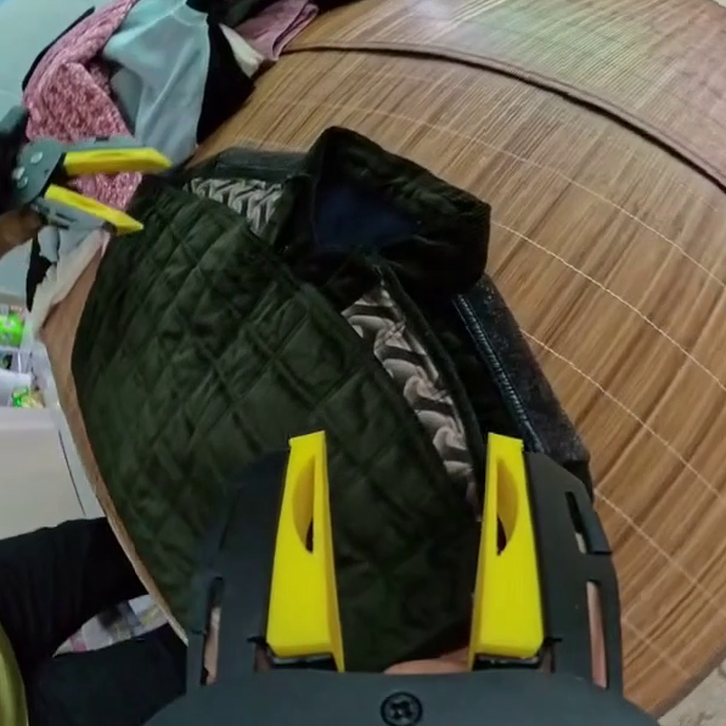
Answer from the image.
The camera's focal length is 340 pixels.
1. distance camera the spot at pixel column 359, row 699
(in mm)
34 millimetres.
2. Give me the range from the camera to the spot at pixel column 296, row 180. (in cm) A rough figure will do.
26 centimetres.
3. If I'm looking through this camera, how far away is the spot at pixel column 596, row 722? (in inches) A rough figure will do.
1 inch.
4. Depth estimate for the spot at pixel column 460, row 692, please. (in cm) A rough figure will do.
3 centimetres.
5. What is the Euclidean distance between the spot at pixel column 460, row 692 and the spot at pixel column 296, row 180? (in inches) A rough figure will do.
12 inches.
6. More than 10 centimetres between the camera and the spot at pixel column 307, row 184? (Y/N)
Y.
